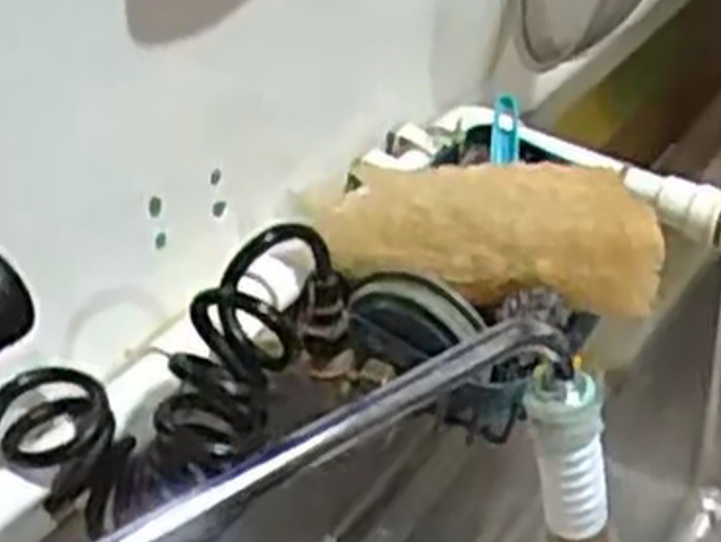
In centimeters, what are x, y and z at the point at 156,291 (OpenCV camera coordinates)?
(-9.0, 0.9, 58.8)

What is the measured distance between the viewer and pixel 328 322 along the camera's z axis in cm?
54.1

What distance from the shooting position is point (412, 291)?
0.596 meters

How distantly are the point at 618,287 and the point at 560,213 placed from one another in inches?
1.77

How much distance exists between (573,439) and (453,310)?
9.1cm

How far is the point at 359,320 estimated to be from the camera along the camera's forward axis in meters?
0.616

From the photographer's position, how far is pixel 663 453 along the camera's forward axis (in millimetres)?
1027

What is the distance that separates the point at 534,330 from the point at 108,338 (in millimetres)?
190

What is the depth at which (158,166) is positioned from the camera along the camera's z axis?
570mm

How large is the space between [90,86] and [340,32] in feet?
0.613

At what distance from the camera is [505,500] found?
0.751 metres

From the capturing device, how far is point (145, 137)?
21.95 inches

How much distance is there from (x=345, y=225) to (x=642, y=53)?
461mm

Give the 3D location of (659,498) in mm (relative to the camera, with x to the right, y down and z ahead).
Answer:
(251, 191, 1065)

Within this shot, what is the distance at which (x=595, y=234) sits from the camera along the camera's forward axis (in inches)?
22.86

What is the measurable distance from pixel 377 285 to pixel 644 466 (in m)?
0.509

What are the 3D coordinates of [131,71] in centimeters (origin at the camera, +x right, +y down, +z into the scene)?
(-9.4, -8.2, 53.9)

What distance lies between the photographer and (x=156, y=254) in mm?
583
